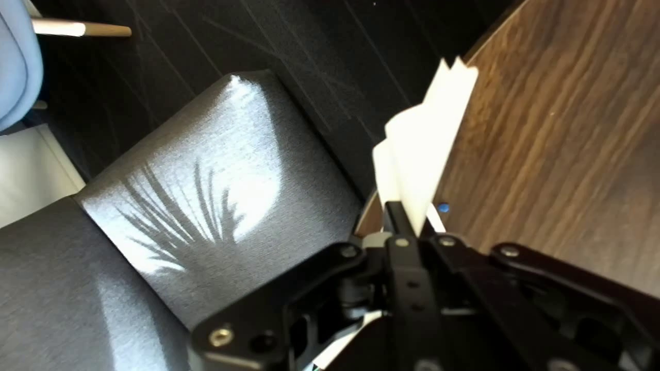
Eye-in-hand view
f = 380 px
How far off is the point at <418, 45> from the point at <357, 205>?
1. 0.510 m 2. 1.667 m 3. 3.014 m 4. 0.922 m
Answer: 1
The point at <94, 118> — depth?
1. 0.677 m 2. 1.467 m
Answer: 2
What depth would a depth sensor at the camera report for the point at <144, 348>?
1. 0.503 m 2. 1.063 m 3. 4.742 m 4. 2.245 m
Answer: 2
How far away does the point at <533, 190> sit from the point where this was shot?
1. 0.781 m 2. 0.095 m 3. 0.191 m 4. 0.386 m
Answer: 3
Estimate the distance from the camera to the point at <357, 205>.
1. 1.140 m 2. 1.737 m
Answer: 1
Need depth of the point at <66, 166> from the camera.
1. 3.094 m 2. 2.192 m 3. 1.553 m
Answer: 3
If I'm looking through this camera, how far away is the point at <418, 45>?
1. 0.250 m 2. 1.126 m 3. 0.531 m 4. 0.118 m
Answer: 2
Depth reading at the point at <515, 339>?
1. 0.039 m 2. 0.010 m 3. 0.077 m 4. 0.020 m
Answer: 3
